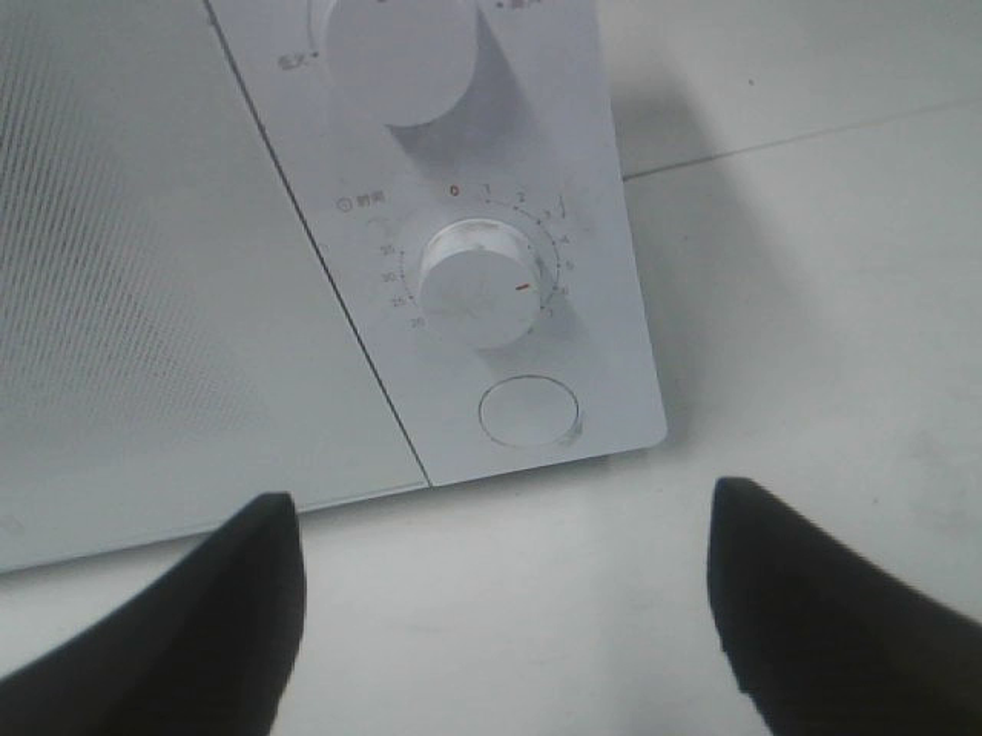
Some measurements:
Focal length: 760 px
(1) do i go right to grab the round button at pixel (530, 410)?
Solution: Yes
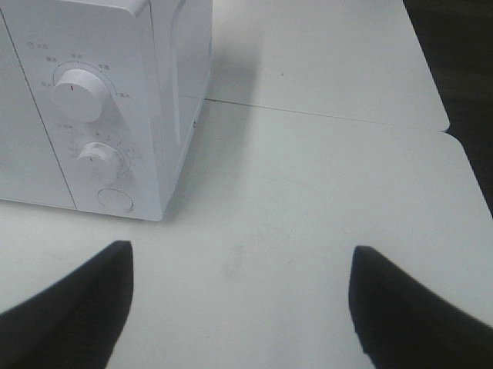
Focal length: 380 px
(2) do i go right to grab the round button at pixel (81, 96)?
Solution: No
